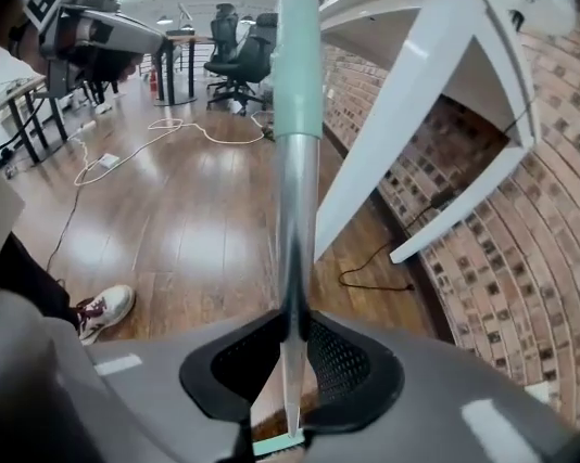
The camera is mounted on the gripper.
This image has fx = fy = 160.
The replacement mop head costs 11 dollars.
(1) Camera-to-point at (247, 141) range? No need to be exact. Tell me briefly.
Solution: Somewhere near 1.07m.
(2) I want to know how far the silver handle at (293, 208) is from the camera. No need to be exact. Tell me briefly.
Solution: I'd estimate 0.08m.
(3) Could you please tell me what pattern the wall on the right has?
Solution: It has a brick pattern in mixed brown and tan tones.
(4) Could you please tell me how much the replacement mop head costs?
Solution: 11 dollars
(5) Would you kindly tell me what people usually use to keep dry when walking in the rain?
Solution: An umbrella or a raincoat
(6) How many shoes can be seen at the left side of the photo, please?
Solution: There is one shoe visible.
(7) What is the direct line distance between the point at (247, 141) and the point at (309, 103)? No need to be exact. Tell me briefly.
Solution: Roughly 1.20m.
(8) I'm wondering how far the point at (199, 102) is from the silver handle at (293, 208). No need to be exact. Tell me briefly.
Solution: Looks like 2.31m.
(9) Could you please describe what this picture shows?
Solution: A gripper holds a pole with a silver shaft and a pale green upper part in a room with a shiny wooden floor, a white table, office chairs and cables on the floor.
